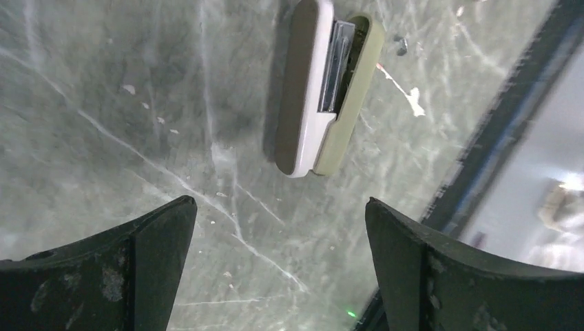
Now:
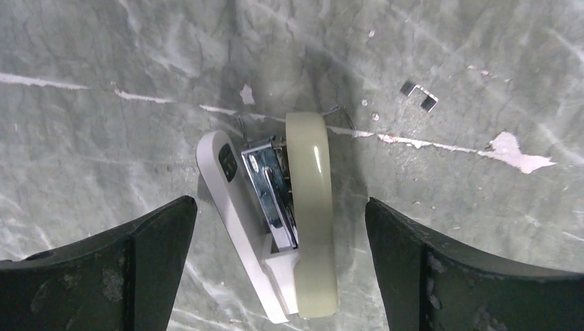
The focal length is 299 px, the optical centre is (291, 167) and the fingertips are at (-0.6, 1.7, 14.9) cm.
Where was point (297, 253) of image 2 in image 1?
[335, 117]
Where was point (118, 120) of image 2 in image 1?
out of view
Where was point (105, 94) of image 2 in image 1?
out of view
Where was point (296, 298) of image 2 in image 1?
[317, 152]
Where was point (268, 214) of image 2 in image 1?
[328, 77]
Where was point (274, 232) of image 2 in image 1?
[325, 94]
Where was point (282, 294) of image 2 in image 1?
[311, 149]
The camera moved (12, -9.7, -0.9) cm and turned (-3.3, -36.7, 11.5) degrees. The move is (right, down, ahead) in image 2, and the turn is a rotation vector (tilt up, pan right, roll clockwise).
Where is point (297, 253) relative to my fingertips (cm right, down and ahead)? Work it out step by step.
In image 1: (335, 117)
Lens distortion: small
With the camera's turn undone = (335, 117) rotated by (3.3, 36.7, -11.5) degrees = (571, 40)
Parallax in x = 571 - 297 = 274 px
Pixels from centre = 571 - 291 = 280 px
Depth = (focal length × move right - pixels from centre × move ahead) / parallax = (299 × 12 - 280 × (-0.9)) / 274 = (3588 - (-252)) / 274 = 3840 / 274 = 14.0 cm
Right of the camera = (x - centre x) × depth / focal length = (297 - 291) × 14.0 / 299 = 0.3 cm
Down from the camera = (y - centre y) × depth / focal length = (253 - 167) × 14.0 / 299 = 4.0 cm
From the fingertips = (right, down, depth) - fingertips = (0.3, 4.0, 14.0) - (-0.6, 1.7, 14.9) = (0.9, 2.3, -0.9) cm
Would the fingertips close on that exact spot? yes
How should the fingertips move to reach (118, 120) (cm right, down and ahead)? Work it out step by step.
In image 1: out of view, so can't triangulate
Depth by eye ≈ 14.4 cm
Right of the camera = (x - centre x) × depth / focal length = (118 - 291) × 14.4 / 299 = -8.3 cm
Down from the camera = (y - centre y) × depth / focal length = (120 - 167) × 14.4 / 299 = -2.3 cm
From the fingertips = (right, down, depth) - fingertips = (-8.3, -2.3, 14.4) - (-0.6, 1.7, 14.9) = (-7.7, -4.0, -0.5) cm
Would the fingertips close on that exact spot? no
